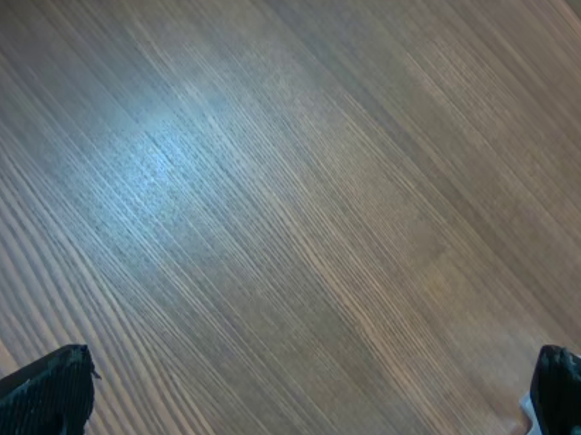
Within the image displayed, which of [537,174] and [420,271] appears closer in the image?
[420,271]

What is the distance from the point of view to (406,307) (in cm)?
35.4

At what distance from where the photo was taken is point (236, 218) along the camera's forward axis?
0.347 meters

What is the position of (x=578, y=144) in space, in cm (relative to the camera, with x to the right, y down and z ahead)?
(27.1, -6.8, 41.2)

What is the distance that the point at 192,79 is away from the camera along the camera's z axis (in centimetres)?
36.4

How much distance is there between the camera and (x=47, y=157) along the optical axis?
1.100 ft

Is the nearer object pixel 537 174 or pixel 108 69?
pixel 108 69

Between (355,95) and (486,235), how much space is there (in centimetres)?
16.2

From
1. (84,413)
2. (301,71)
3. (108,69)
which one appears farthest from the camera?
(301,71)

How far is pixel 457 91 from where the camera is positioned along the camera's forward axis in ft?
1.320

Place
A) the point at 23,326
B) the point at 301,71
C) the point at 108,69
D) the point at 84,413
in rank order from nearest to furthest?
1. the point at 84,413
2. the point at 23,326
3. the point at 108,69
4. the point at 301,71

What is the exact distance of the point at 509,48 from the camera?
42.2cm

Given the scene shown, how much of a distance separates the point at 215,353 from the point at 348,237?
130 millimetres

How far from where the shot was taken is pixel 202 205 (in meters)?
0.345

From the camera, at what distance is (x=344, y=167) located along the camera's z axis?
370mm

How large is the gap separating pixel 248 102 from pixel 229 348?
188 mm

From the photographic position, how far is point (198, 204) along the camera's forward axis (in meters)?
0.345

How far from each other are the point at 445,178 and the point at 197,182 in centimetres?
20.5

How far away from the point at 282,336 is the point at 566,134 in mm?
321

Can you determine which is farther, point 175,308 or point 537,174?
point 537,174

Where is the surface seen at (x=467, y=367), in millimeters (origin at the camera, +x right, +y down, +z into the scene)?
(138, 117, 352)

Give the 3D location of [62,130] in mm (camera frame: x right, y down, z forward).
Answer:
(-165, -63, 340)

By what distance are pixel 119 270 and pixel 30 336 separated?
0.223ft
